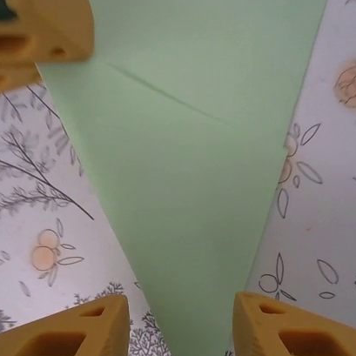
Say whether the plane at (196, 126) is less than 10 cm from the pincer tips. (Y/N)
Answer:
Y
